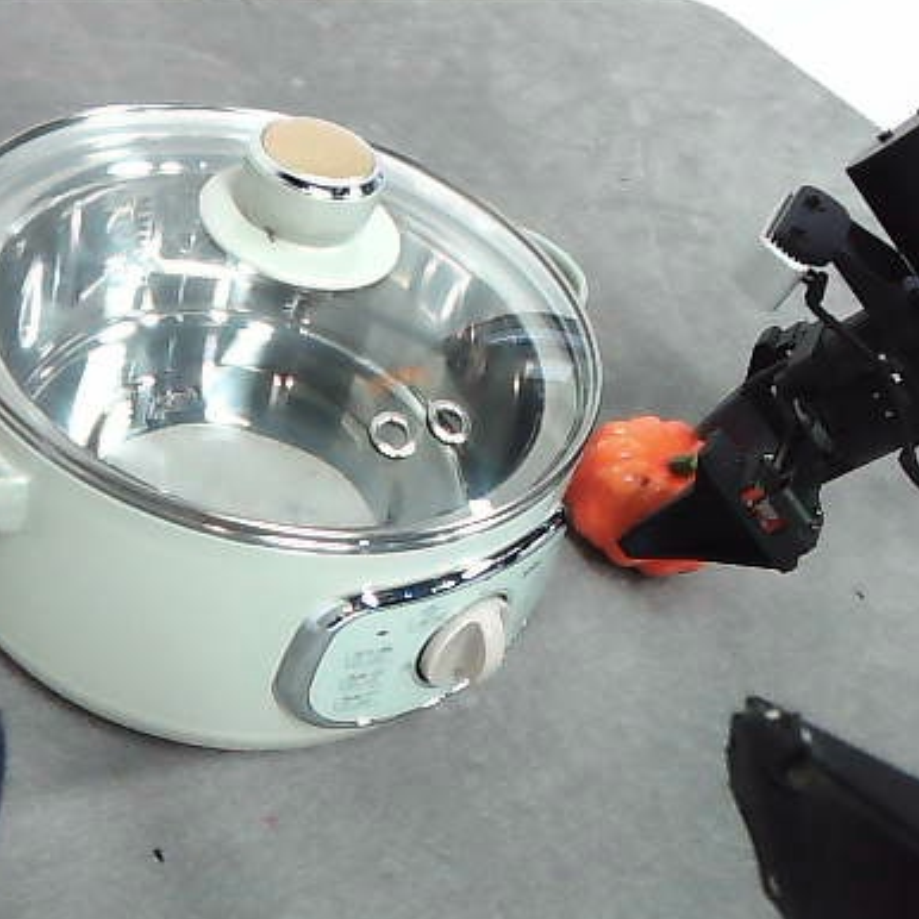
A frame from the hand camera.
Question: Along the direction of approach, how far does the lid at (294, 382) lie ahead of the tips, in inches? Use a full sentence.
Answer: The lid at (294, 382) lies ahead of the gripper tips, along the gripper axis, by 15.2 inches.

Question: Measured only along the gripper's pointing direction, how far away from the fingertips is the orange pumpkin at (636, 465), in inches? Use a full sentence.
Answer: Looking down the gripper's axis, the fingertips are behind the orange pumpkin at (636, 465) by 14.5 inches.

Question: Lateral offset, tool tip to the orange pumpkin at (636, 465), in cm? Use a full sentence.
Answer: The horizontal offset in the image from the tool tip to the orange pumpkin at (636, 465) is 12.4 centimeters right.

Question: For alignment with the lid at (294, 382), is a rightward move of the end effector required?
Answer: no

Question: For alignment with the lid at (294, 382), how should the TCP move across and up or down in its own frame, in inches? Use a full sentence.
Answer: The sideways and vertical offset from the gripper's axis to the lid at (294, 382) is 1.5 inches left and 1.8 inches down.

